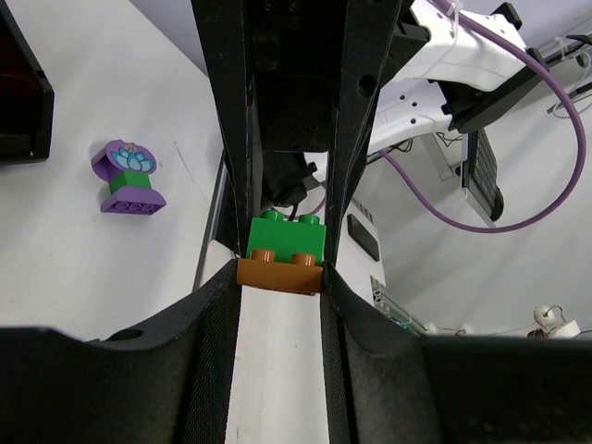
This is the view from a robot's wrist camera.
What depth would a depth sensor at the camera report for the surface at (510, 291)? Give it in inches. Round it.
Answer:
59
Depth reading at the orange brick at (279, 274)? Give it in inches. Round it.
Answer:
5
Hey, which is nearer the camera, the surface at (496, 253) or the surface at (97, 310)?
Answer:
surface at (97, 310)
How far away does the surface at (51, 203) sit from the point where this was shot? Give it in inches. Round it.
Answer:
14
